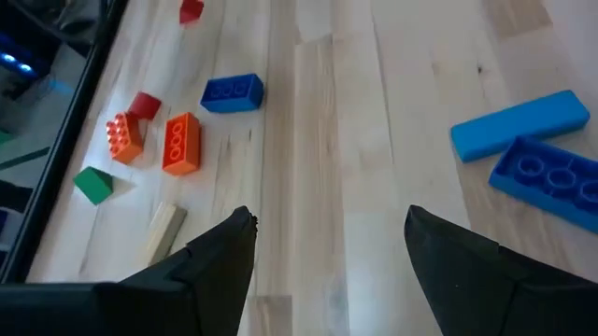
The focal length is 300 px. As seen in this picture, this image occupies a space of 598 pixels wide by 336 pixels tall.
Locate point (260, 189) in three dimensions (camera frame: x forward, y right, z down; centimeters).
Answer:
(28.2, -3.8, 1.8)

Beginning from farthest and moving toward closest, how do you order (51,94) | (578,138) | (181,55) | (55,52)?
1. (55,52)
2. (51,94)
3. (181,55)
4. (578,138)

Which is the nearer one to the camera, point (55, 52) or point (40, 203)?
point (40, 203)

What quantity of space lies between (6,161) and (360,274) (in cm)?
345.4

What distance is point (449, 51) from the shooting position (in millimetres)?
260

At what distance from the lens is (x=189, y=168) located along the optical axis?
1.041 ft

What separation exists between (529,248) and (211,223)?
249mm

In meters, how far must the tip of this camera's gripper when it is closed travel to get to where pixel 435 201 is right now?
0.137

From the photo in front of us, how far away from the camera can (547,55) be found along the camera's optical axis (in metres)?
0.226

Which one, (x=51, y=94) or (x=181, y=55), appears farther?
(x=51, y=94)

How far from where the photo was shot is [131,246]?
1.045 feet

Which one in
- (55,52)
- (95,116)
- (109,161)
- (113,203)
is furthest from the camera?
(55,52)

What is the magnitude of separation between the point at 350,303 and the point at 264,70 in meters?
0.259

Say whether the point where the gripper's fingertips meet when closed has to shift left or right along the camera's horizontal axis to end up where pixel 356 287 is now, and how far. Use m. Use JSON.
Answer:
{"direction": "right", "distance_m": 0.029}

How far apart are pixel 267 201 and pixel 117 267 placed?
0.604ft

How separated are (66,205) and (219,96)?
264mm

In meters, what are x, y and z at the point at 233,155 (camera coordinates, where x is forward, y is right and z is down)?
(0.312, -0.071, -0.016)

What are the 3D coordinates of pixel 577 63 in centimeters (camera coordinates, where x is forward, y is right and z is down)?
(21.5, 19.8, -7.8)

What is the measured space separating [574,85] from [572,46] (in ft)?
0.115

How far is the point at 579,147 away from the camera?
194 mm

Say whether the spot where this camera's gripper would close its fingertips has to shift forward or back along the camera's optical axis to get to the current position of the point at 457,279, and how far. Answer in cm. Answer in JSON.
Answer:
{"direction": "back", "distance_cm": 3.4}

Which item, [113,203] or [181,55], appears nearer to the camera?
[113,203]

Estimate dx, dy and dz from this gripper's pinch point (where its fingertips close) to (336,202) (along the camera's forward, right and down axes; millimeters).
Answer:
(137, 18, 6)

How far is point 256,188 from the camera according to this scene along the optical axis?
0.933ft

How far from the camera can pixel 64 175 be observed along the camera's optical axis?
16.81 inches

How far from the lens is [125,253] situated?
0.318m

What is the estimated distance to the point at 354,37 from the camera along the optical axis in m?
0.311
